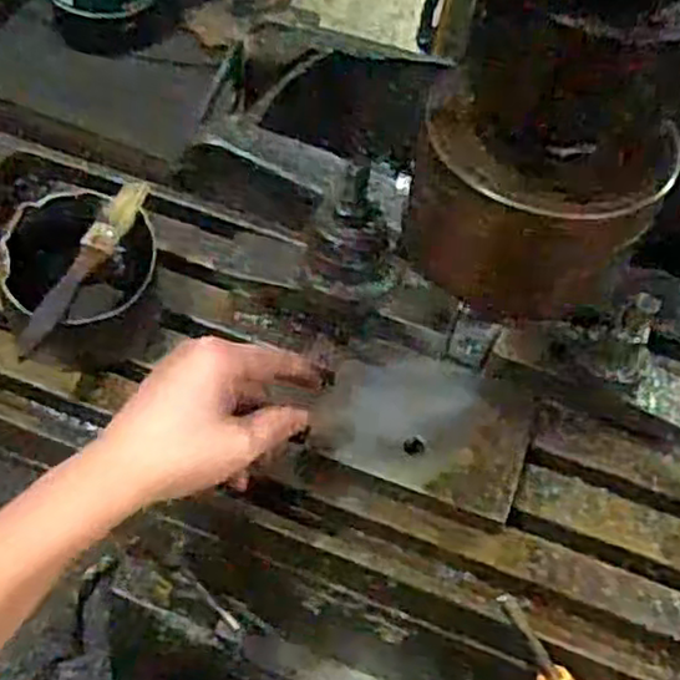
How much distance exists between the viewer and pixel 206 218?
631 millimetres

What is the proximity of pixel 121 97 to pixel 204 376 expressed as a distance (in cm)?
107.1

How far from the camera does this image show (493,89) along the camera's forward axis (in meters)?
0.522

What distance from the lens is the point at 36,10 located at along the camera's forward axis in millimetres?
1497

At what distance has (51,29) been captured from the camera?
1.475m

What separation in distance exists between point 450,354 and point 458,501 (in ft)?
0.335

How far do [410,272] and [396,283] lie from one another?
11 millimetres

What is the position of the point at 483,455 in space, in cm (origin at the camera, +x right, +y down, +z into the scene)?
(8.7, 7.3, 52.2)

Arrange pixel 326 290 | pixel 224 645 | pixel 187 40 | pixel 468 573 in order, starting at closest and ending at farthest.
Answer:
pixel 468 573
pixel 326 290
pixel 224 645
pixel 187 40

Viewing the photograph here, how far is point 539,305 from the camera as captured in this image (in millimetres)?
554

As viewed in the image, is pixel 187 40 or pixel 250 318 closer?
pixel 250 318

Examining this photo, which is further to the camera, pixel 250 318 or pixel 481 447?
pixel 250 318

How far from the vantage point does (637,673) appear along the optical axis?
469 millimetres

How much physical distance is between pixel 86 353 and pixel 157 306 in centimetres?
6.2

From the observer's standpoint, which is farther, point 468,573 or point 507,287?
point 507,287

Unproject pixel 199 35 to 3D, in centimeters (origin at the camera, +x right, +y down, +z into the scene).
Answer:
(-25.7, -53.8, 158.1)

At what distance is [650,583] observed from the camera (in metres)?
0.491

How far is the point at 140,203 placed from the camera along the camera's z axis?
571mm

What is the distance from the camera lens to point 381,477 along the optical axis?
50.9 centimetres

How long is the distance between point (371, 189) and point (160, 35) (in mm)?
1155

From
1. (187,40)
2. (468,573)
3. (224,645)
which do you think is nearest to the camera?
(468,573)

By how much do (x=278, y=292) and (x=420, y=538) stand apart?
20.2cm

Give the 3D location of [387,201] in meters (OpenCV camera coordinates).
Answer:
(0.028, -0.082, 0.533)
